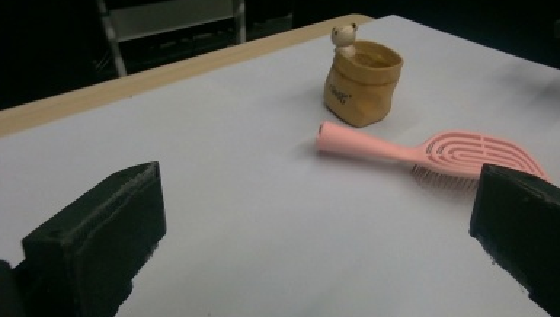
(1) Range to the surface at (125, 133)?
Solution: The surface at (125, 133) sits about 35.2 centimetres away.
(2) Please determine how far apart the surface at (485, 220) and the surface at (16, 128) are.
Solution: Looks like 48.5 centimetres.
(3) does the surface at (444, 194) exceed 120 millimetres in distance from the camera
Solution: Yes
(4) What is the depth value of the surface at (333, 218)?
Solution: I'd estimate 27.9 centimetres.
